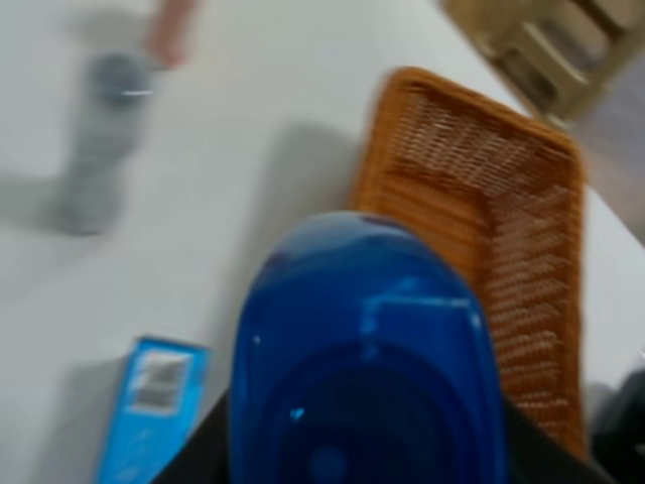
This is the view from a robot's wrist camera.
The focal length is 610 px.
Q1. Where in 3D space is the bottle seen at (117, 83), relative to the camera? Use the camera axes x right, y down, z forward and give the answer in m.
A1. (-0.107, -0.081, 0.323)

